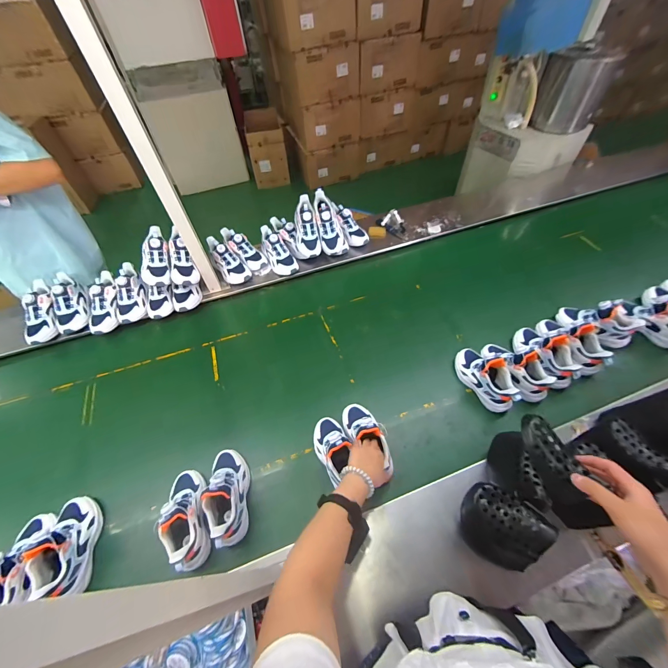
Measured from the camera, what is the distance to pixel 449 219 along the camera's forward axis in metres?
1.281

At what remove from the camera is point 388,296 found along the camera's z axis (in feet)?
3.555

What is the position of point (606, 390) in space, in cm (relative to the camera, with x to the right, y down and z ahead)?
(77.5, 16.2, 84.8)

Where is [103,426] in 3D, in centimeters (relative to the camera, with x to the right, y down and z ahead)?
(-63.7, 25.6, 82.3)

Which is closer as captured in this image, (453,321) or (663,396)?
(663,396)

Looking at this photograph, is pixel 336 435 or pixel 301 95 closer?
pixel 336 435

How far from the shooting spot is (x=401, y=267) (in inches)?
44.22

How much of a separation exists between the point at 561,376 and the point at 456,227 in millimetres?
718

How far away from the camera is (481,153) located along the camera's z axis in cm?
155.8

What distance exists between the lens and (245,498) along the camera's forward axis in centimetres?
68.6

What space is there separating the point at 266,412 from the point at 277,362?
0.522ft

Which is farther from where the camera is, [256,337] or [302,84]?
[302,84]

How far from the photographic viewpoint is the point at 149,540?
690mm

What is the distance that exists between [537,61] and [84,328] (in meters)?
1.960

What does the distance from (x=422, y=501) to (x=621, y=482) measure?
1.236ft

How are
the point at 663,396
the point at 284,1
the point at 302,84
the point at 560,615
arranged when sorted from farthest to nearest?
the point at 302,84 > the point at 284,1 > the point at 560,615 > the point at 663,396

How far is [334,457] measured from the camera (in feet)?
2.217

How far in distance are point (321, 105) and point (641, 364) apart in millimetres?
2538

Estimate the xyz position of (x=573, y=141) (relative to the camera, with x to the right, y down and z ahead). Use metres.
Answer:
(1.150, -0.925, 1.433)

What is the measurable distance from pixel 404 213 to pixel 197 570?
1.511m

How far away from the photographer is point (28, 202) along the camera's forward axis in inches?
35.41

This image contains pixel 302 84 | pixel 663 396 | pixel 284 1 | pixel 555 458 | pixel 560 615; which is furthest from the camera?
pixel 302 84

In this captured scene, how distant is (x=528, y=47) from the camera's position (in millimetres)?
1094
